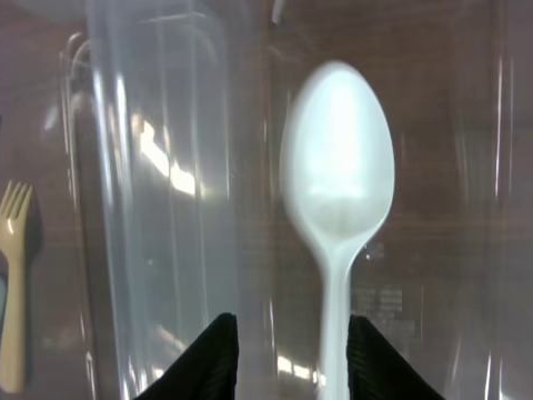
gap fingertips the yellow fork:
9.4 in
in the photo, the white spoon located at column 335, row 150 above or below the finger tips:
above
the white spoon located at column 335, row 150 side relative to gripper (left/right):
right
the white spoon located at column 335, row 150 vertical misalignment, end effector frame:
0.7 in up
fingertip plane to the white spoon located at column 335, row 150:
4.1 in
